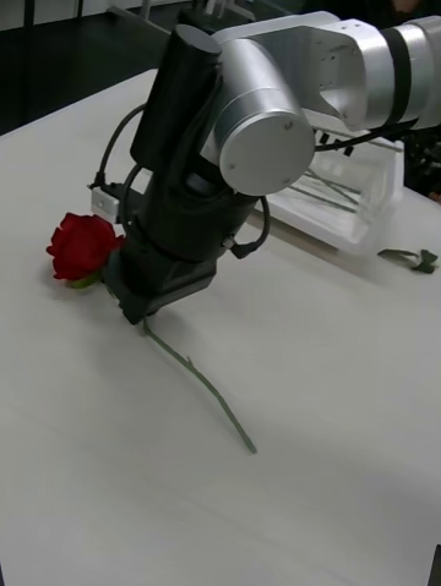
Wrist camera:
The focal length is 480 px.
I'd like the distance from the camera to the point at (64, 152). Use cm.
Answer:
Maybe 71.4 centimeters.
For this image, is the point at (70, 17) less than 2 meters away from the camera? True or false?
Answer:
false
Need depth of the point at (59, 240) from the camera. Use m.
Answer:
Roughly 0.484 meters.
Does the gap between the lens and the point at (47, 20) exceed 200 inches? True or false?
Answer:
false
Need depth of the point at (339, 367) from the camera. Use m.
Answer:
Maybe 0.566 meters.
